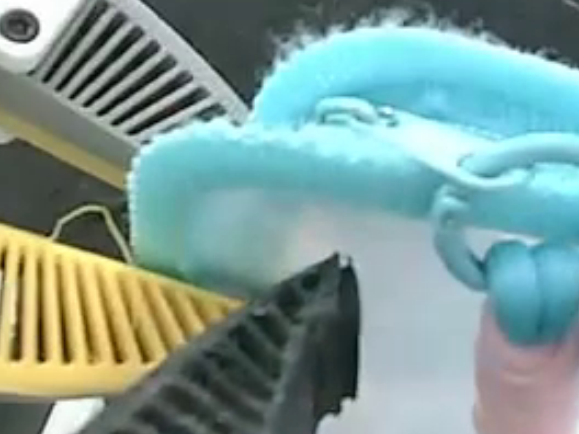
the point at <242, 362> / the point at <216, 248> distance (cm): 6.1
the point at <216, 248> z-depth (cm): 17.1
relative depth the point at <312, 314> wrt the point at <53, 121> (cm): -6.7
